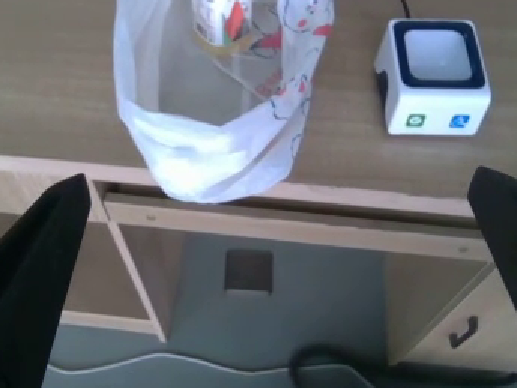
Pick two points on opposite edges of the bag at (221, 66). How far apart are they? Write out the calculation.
Actual size ≈ 18.6 cm
Edges: (114, 66), (316, 66)
Size in pixels = 316 - 114 = 202 px
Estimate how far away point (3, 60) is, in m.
0.579
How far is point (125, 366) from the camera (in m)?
1.099
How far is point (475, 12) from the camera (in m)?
0.634
